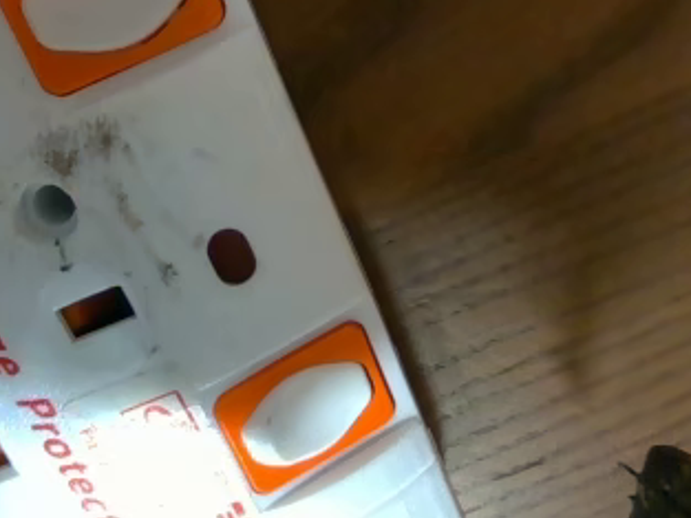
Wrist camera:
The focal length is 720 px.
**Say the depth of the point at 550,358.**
117 mm

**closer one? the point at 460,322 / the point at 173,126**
the point at 173,126

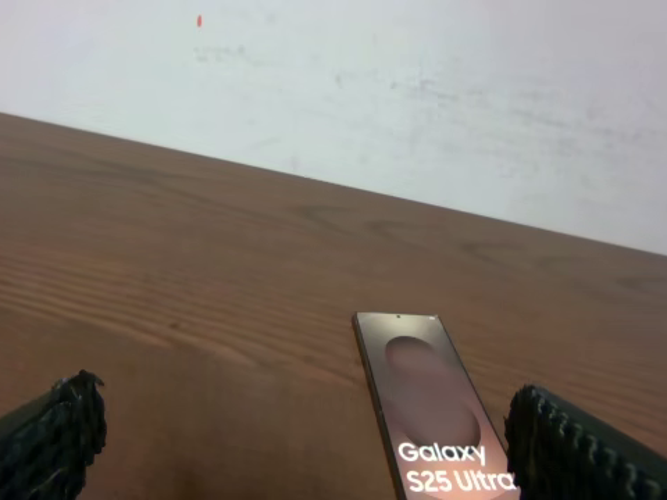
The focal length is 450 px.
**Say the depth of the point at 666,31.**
511 mm

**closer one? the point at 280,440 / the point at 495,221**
the point at 280,440

